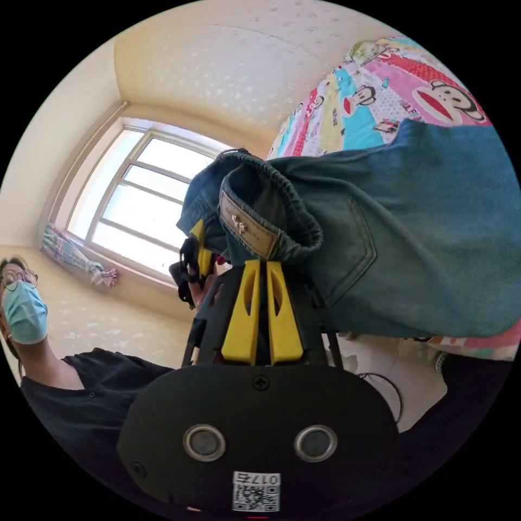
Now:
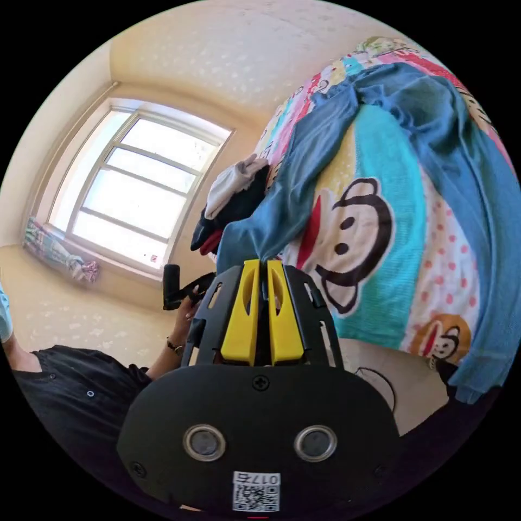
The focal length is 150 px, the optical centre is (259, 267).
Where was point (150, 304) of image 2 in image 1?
[166, 310]
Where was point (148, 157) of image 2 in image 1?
[164, 174]
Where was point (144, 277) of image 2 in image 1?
[162, 284]
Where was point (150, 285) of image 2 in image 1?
[166, 292]
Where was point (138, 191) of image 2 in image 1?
[155, 206]
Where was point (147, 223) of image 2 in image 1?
[164, 235]
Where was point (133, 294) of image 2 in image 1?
[149, 301]
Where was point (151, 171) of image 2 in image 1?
[167, 187]
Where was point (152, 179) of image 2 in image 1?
[168, 194]
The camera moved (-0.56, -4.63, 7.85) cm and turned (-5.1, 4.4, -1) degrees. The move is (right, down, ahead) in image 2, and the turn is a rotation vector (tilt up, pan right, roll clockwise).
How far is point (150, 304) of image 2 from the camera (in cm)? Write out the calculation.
Same point in image 1: (166, 310)
Lens distortion: too large to triangulate
Depth ~ 122.4 cm
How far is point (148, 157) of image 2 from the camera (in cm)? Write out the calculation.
Same point in image 1: (164, 174)
Lens distortion: too large to triangulate
Depth ~ 110.7 cm
